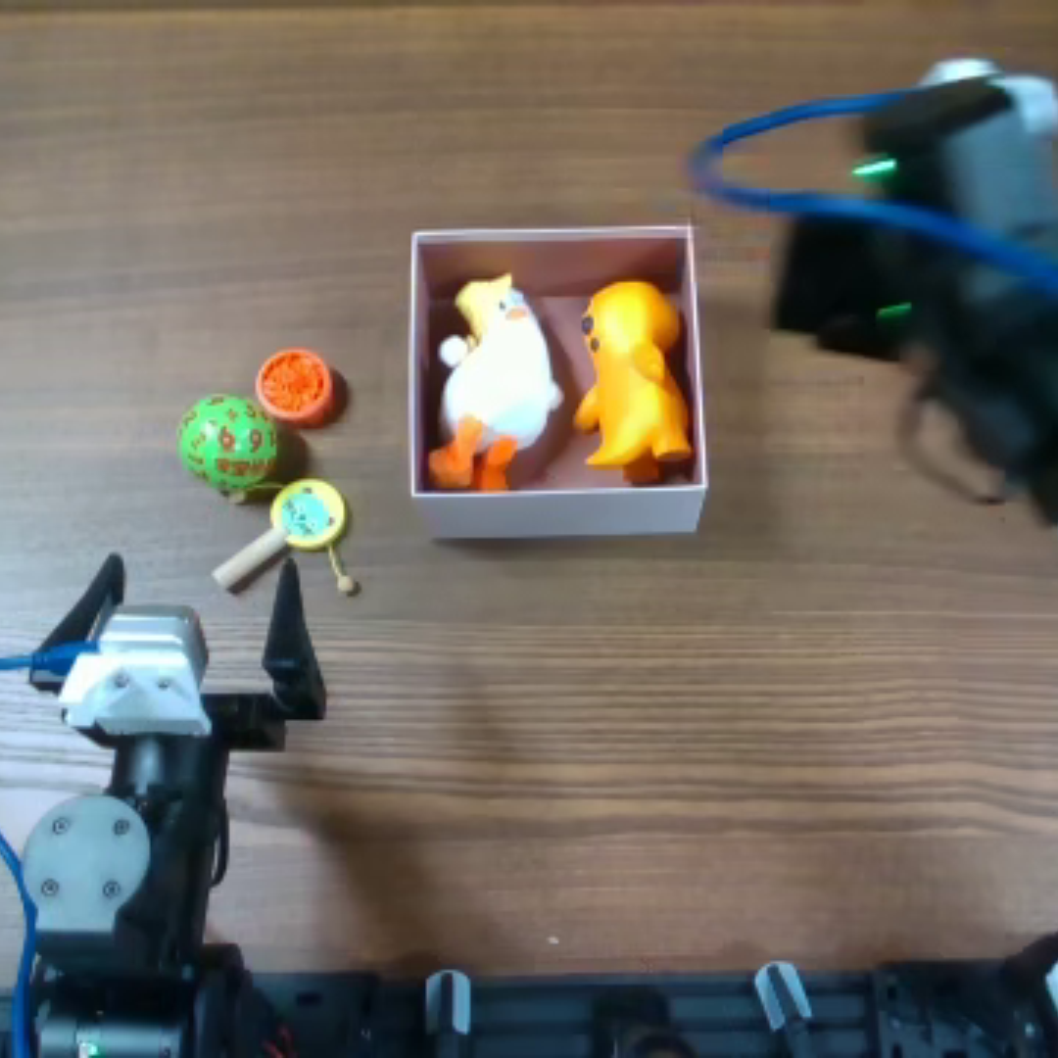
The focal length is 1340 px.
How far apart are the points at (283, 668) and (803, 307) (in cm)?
31.8
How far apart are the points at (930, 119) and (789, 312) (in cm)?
17.0
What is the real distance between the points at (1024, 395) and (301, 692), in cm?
41.5
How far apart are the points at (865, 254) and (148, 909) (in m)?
0.441
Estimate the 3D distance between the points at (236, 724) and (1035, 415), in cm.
43.1
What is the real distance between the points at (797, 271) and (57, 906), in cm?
43.5
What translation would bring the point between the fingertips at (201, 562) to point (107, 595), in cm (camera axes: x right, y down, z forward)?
-5.2, 1.8, -0.2
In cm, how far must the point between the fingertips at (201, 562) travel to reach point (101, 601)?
5.7
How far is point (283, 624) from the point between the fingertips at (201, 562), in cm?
7.6
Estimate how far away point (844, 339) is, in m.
0.616
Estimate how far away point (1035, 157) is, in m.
0.469
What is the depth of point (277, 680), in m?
0.707
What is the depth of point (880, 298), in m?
0.608
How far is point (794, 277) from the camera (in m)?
0.626
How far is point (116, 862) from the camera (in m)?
0.586
